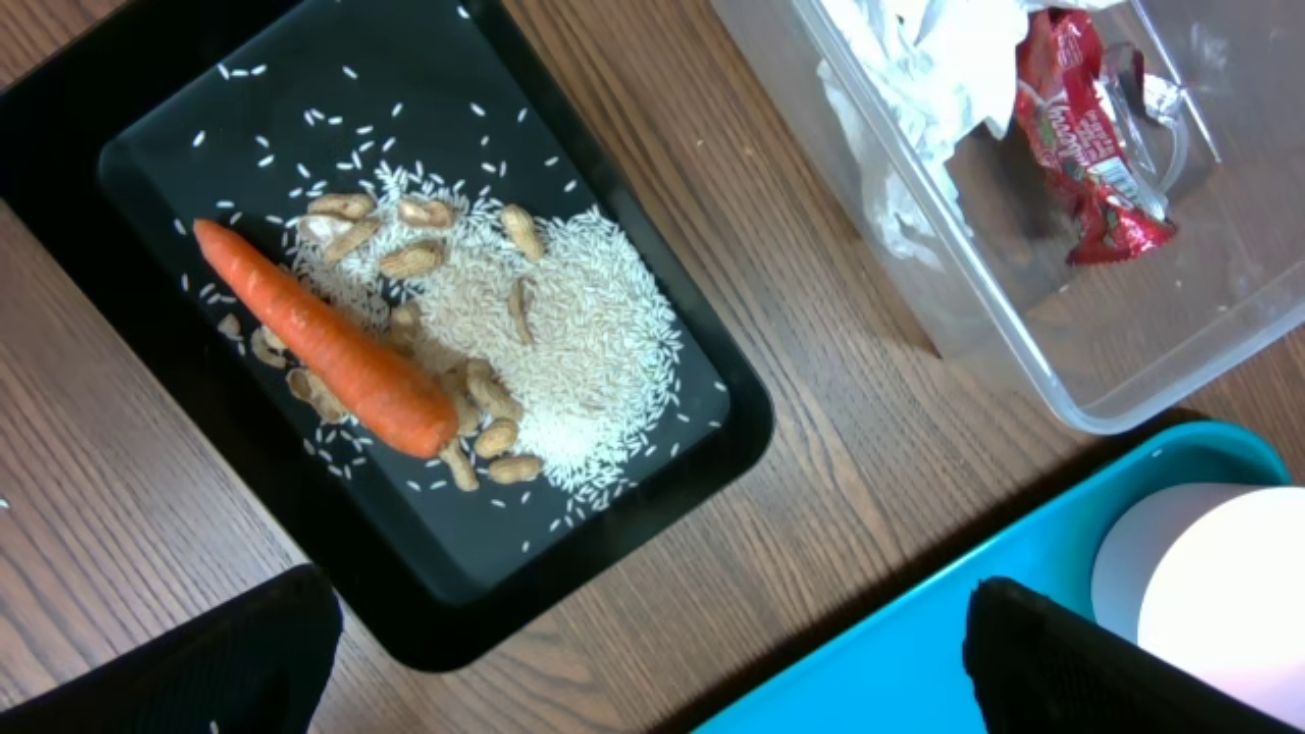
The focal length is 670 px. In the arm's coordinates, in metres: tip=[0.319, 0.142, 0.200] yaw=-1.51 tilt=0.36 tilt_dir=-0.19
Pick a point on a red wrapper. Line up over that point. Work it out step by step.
Red wrapper: at (1112, 200)
Spot straight below the gripper: (611, 396)
Error right in the image ~ 0.183 m
Error up in the image ~ 0.083 m
Image right, in the arm's axes = (cos(yaw), sin(yaw)) = (cos(-1.51), sin(-1.51)) = (0.061, -0.998)
Image up, in the arm's axes = (-sin(yaw), cos(yaw)) = (0.998, 0.061)
Move = error right * image right + error up * image up = 0.183 * (0.061, -0.998) + 0.083 * (0.998, 0.061) = (0.094, -0.178) m
Target = tip + move = (0.319, 0.142) + (0.094, -0.178) = (0.413, -0.036) m
Length of the move = sqrt(0.094**2 + (-0.178)**2) = 0.201 m
Already lined up (within 0.02 m)? 0.201 >= 0.02, so no
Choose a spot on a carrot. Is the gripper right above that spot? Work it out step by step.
Carrot: at (396, 400)
Spot straight below the gripper: (611, 396)
Error right in the image ~ -0.086 m
Error up in the image ~ 0.002 m
Image right, in the arm's axes = (cos(yaw), sin(yaw)) = (cos(-1.51), sin(-1.51)) = (0.061, -0.998)
Image up, in the arm's axes = (-sin(yaw), cos(yaw)) = (0.998, 0.061)
Move = error right * image right + error up * image up = -0.086 * (0.061, -0.998) + 0.002 * (0.998, 0.061) = (-0.003, 0.086) m
Target = tip + move = (0.319, 0.142) + (-0.003, 0.086) = (0.316, 0.228) m
Length of the move = sqrt((-0.003)**2 + 0.086**2) = 0.086 m
Lined up (within 0.02 m)? 0.086 >= 0.02, so no
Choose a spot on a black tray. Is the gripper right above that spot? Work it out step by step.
Black tray: at (129, 82)
Spot straight below the gripper: (611, 396)
Error right in the image ~ -0.190 m
Error up in the image ~ 0.126 m
Image right, in the arm's axes = (cos(yaw), sin(yaw)) = (cos(-1.51), sin(-1.51)) = (0.061, -0.998)
Image up, in the arm's axes = (-sin(yaw), cos(yaw)) = (0.998, 0.061)
Move = error right * image right + error up * image up = -0.190 * (0.061, -0.998) + 0.126 * (0.998, 0.061) = (0.114, 0.197) m
Target = tip + move = (0.319, 0.142) + (0.114, 0.197) = (0.433, 0.339) m
Length of the move = sqrt(0.114**2 + 0.197**2) = 0.228 m
Lined up (within 0.02 m)? 0.228 >= 0.02, so no
